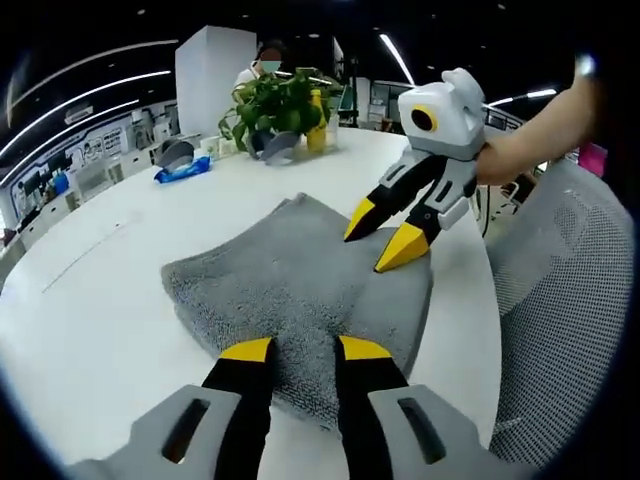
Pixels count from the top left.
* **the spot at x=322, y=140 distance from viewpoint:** 613 mm
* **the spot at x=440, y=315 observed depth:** 153 mm
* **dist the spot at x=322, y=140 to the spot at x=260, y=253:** 557 mm
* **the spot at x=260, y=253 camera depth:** 173 mm
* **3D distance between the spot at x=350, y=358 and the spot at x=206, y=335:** 95 mm
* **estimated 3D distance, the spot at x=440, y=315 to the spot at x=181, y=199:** 457 mm
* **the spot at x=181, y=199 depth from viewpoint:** 363 mm
